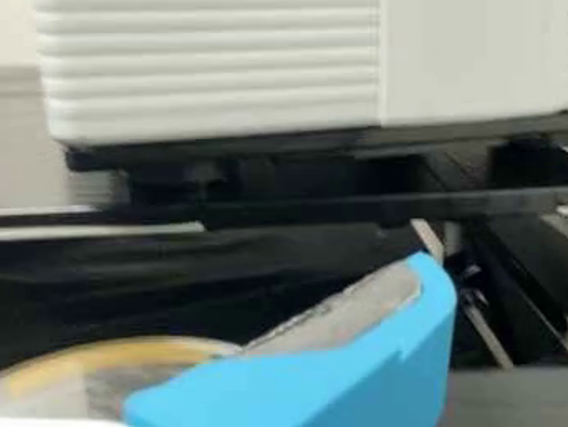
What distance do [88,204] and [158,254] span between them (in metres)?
0.35

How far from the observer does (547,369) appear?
0.601 ft

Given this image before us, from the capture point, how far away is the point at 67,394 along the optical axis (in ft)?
0.57

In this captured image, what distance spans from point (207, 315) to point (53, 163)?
21.6cm

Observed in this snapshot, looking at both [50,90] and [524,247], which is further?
[524,247]

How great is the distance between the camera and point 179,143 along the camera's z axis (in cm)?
29.8

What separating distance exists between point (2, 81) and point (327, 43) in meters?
0.54

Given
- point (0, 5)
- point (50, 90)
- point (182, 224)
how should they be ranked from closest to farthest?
point (50, 90) < point (182, 224) < point (0, 5)

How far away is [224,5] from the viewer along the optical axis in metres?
0.27

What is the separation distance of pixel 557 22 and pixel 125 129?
0.18 meters

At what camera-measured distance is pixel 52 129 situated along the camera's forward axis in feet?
0.93

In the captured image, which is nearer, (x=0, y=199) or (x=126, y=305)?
(x=0, y=199)

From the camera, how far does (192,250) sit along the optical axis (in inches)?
27.64

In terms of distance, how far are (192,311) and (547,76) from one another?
38.3 cm

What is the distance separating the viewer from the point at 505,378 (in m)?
0.18

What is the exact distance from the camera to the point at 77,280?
0.66 meters

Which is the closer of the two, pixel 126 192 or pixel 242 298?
pixel 126 192

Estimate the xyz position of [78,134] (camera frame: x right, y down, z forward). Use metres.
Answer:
(-0.076, -0.029, 0.281)

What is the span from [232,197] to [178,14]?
10.9cm

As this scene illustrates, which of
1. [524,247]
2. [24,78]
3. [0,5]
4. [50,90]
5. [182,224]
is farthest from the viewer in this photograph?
[0,5]

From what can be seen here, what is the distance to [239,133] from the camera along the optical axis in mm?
293

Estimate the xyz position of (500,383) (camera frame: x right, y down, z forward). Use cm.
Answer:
(5.2, 4.1, 17.8)

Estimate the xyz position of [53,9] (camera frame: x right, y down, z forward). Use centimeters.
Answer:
(-8.0, -7.2, 26.6)
